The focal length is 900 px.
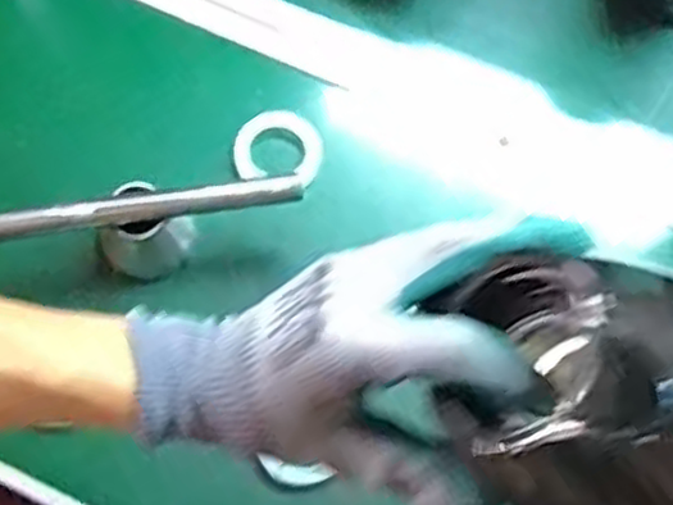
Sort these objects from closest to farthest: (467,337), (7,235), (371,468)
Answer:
(467,337)
(371,468)
(7,235)

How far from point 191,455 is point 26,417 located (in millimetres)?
181

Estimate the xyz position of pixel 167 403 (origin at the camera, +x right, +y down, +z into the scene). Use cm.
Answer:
(-7.1, 6.4, 37.6)

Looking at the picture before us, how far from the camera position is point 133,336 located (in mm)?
393

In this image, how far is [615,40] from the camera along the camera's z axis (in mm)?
662

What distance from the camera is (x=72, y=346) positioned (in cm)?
38.2

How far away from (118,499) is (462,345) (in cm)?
31.0

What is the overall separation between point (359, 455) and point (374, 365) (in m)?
0.05

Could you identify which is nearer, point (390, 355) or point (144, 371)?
point (390, 355)

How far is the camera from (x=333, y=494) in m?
0.55

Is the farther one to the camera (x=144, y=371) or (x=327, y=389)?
(x=144, y=371)

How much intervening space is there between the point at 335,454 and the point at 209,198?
0.22 m

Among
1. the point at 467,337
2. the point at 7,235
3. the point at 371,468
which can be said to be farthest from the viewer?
the point at 7,235

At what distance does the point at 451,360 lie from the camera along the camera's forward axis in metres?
0.32

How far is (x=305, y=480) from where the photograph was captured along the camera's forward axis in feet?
1.80

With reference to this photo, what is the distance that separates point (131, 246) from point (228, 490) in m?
0.16

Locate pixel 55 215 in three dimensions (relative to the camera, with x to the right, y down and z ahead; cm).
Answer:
(-16.8, -2.2, 53.1)

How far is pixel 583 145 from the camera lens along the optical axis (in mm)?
824

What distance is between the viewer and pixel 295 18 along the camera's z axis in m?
0.73

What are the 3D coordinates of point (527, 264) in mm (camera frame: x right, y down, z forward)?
(70, 4, 333)

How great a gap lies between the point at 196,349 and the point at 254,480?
0.630 ft

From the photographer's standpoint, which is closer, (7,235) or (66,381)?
(66,381)

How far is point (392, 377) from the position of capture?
331mm
